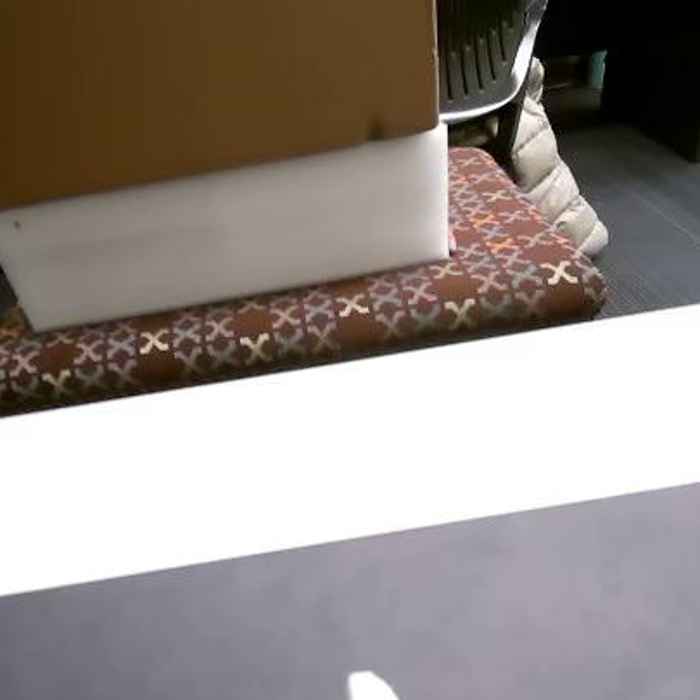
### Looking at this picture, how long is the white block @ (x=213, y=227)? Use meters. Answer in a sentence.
The physical length of the white block @ (x=213, y=227) comes to roughly 0.396 m.

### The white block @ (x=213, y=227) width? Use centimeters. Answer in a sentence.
Measured across, the white block @ (x=213, y=227) comes to 10.8 cm.

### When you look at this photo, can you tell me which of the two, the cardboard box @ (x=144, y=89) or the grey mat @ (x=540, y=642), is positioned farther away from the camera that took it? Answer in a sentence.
Between the cardboard box @ (x=144, y=89) and the grey mat @ (x=540, y=642), the more distant from the lens is the cardboard box.

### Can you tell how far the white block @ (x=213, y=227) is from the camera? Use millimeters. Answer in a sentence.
The distance between the lens and the white block @ (x=213, y=227) is 517 mm.

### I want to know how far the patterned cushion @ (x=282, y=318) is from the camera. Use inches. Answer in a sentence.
The camera sees the patterned cushion @ (x=282, y=318) at a depth of 20.9 in.

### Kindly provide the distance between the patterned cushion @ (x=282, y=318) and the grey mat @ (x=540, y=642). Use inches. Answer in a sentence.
The estimated distance from the grey mat @ (x=540, y=642) to the patterned cushion @ (x=282, y=318) is 17.0 in.

